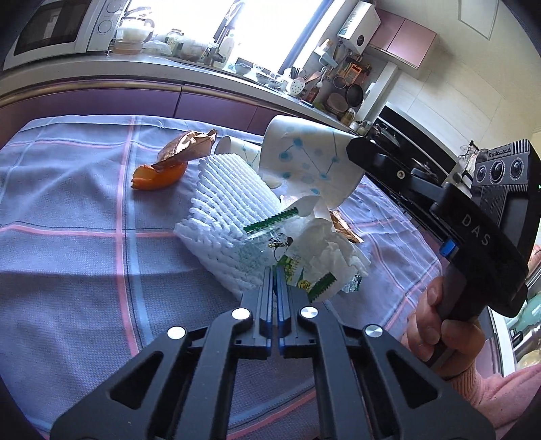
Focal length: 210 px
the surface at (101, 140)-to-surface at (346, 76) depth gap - 1.47 m
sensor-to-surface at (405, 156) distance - 1.45 m
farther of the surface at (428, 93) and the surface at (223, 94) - the surface at (428, 93)
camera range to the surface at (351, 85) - 1.70 m
